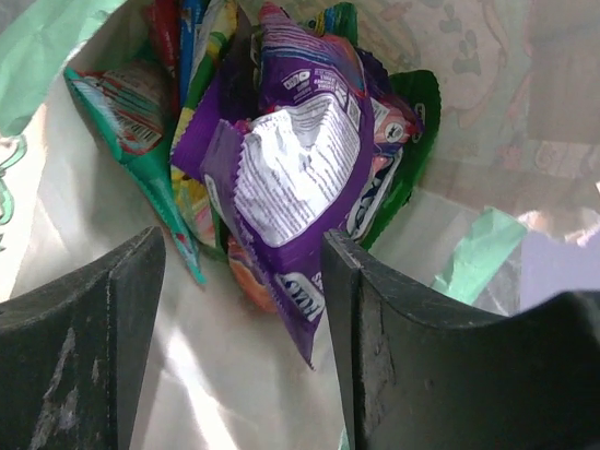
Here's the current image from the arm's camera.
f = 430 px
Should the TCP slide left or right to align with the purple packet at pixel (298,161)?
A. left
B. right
B. right

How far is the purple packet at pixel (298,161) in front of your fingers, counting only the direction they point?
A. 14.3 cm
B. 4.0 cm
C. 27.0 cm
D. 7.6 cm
B. 4.0 cm

